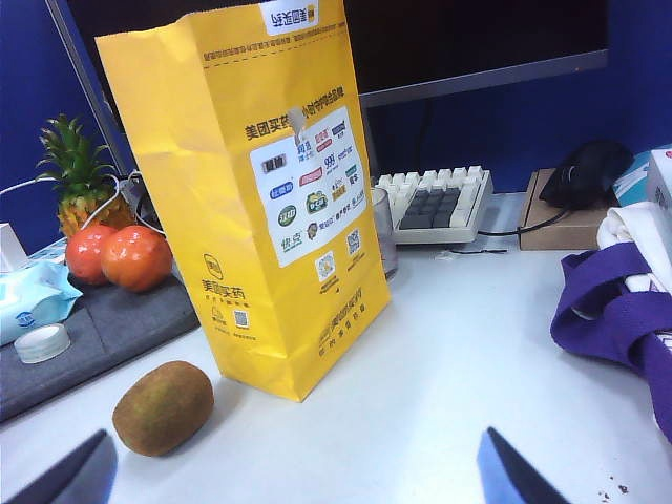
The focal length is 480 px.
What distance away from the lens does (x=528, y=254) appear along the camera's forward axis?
0.498m

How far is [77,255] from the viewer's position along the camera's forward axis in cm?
59.4

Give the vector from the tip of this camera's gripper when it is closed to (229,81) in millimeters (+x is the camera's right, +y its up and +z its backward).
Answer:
(-56, 135, -183)

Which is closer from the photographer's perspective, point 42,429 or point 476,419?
point 476,419

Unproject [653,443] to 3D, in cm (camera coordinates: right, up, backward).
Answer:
(18.3, -11.3, -28.0)

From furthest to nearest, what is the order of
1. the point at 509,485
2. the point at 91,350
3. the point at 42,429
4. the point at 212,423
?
the point at 91,350 → the point at 42,429 → the point at 212,423 → the point at 509,485

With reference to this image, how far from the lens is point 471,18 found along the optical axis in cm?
46.7

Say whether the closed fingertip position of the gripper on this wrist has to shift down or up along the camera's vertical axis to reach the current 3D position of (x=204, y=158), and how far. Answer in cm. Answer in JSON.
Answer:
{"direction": "up", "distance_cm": 9.5}

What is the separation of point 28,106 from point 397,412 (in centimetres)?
76.5

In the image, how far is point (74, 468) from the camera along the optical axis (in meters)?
0.085

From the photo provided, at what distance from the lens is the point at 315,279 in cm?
36.3

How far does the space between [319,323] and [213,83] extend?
0.632 feet

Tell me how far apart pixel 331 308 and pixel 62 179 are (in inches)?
19.93

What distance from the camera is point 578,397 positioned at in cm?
32.3

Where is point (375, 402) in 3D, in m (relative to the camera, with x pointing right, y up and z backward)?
(0.025, -0.114, -0.358)

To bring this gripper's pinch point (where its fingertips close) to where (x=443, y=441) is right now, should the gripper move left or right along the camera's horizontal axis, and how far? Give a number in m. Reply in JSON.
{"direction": "right", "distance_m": 0.075}

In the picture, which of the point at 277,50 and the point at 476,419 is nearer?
the point at 277,50

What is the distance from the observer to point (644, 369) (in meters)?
0.290

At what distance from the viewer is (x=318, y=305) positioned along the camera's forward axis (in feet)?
1.215

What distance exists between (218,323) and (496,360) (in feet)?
0.722

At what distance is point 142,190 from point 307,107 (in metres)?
0.493

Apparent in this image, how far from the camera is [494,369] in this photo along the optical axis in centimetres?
36.3

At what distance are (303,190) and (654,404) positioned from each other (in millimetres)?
251

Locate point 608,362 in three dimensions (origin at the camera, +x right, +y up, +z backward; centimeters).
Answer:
(19.1, -8.1, -34.5)

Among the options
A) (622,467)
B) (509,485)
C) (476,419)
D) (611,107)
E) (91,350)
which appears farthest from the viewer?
(611,107)

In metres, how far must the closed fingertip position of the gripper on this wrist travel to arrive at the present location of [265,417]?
0.294
